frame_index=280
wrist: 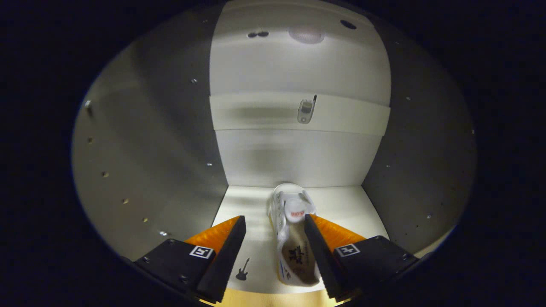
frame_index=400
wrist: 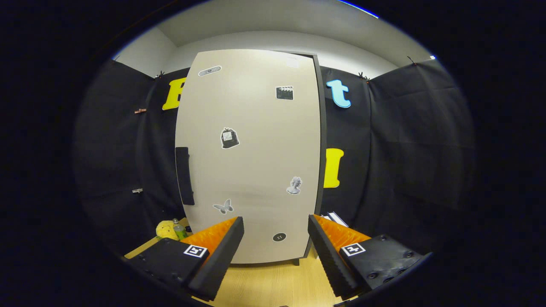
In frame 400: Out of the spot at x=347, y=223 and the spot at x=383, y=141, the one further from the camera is the spot at x=347, y=223.
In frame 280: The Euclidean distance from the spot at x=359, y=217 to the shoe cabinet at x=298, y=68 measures thirty-five centimetres.
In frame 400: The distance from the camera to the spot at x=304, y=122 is twenty-nine centimetres.
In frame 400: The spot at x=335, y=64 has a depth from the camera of seventy-two centimetres.
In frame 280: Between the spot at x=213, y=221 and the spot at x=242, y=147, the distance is eighteen centimetres.
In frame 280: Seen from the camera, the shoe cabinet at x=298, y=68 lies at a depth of eighteen centimetres.
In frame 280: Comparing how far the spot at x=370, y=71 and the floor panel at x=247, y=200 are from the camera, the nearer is the spot at x=370, y=71.
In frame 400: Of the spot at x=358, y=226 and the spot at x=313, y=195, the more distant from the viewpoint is the spot at x=358, y=226.
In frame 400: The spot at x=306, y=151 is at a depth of thirty centimetres.
